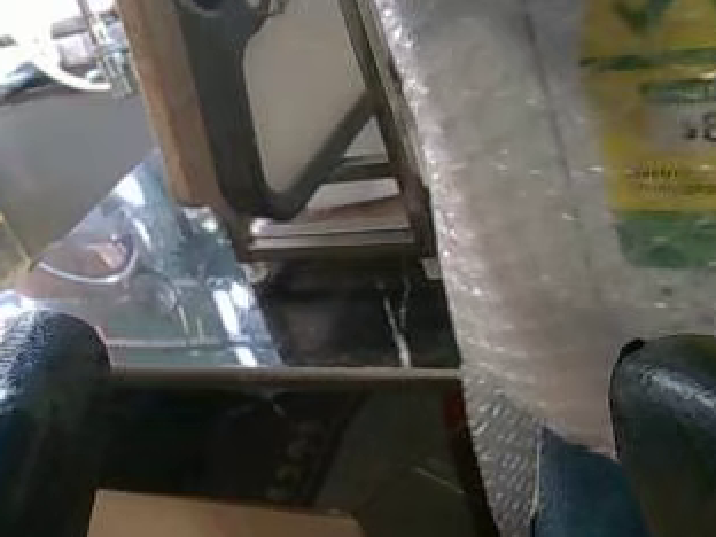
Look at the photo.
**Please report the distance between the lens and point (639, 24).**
around 16 centimeters

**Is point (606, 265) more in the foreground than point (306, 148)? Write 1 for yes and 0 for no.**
1

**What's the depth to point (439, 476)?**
around 45 centimeters

